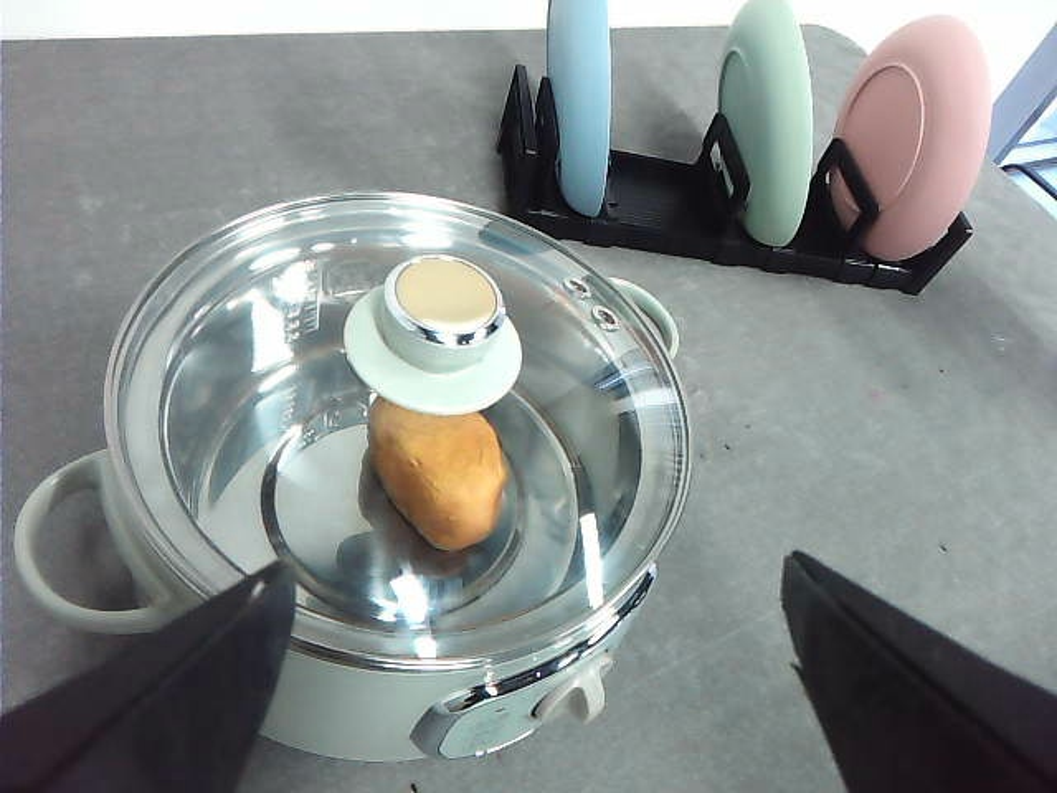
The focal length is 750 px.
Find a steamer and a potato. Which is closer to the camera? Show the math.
Steamer: pixel (331, 661), depth ≈ 24.9 cm
Potato: pixel (438, 470), depth ≈ 34.6 cm
Depths: 24.9 < 34.6
Answer: steamer
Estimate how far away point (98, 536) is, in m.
0.39
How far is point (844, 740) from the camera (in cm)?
10.6
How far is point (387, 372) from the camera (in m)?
0.28
